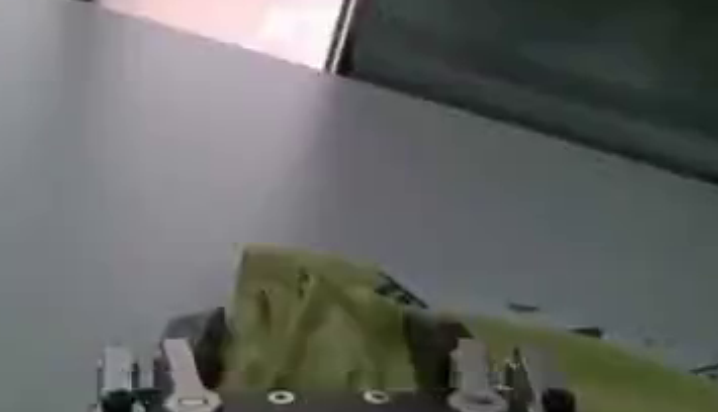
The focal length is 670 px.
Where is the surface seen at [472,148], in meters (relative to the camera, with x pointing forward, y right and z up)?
(0.518, 0.083, 0.044)

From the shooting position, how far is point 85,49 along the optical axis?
458 mm

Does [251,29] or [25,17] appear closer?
[25,17]

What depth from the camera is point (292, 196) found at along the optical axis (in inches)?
13.34

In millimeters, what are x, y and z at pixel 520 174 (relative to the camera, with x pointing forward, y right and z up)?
(489, 112, 23)

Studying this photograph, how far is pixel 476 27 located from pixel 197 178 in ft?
4.18

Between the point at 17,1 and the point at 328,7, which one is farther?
the point at 328,7

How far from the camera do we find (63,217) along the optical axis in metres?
0.25

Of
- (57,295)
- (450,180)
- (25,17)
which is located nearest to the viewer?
(57,295)

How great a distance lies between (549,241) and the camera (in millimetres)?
392

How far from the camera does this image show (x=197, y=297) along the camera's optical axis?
9.26 inches

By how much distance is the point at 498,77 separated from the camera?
47.37 inches

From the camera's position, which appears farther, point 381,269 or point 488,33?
point 488,33

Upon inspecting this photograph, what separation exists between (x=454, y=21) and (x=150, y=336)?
1.38m

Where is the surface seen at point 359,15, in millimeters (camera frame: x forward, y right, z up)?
(1021, -3, 295)

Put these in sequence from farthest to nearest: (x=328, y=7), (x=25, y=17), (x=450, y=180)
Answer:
(x=328, y=7) → (x=25, y=17) → (x=450, y=180)

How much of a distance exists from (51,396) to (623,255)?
328mm

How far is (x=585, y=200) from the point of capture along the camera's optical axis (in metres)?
0.48

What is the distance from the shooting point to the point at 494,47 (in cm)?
147.5

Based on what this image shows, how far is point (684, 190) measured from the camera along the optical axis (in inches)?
23.10

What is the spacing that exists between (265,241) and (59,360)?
0.12 meters

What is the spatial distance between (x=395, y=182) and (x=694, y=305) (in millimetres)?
167

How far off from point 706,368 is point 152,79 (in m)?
0.35
